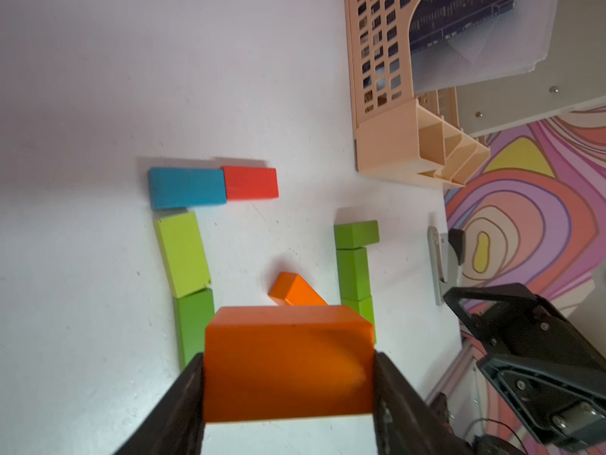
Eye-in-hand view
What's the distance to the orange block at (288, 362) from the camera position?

About 0.092 m

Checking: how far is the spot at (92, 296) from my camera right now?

About 0.169 m

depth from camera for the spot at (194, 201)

About 0.205 m

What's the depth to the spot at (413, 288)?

About 0.488 m

